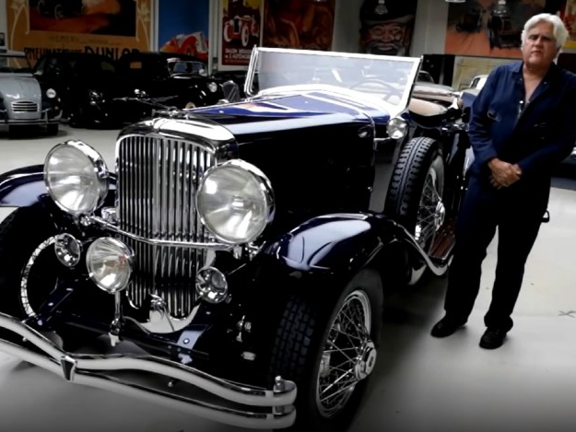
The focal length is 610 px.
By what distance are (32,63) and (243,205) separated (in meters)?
11.4

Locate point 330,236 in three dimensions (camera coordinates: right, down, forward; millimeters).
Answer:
(141, 67, 2045)

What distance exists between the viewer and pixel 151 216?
2.26 metres

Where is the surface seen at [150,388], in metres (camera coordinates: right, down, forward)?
(-0.42, 0.53, 1.88)

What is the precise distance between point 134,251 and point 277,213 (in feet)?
1.93

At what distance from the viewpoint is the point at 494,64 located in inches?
611

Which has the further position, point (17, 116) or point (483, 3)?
point (483, 3)

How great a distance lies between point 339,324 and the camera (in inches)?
84.7

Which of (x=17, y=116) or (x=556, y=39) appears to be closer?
(x=556, y=39)

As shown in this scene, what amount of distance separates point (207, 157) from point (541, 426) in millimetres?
1654

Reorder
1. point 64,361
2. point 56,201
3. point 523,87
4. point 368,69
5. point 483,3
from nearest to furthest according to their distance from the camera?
point 64,361, point 56,201, point 523,87, point 368,69, point 483,3

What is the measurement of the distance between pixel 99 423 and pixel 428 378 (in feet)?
4.61

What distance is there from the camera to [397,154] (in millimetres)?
3337

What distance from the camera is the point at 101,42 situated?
12.9 meters

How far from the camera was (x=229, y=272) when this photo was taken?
2204 millimetres

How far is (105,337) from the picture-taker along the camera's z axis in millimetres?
2507

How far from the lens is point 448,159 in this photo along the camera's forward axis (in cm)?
413

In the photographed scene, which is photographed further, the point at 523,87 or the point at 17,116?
the point at 17,116

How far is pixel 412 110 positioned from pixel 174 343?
7.61ft

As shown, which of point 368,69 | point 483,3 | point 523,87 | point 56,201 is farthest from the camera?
point 483,3

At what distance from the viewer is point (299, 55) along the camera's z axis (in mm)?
3634

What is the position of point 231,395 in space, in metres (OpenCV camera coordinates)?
(-0.16, 0.52, 1.77)

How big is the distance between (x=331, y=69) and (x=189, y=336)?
2.01m
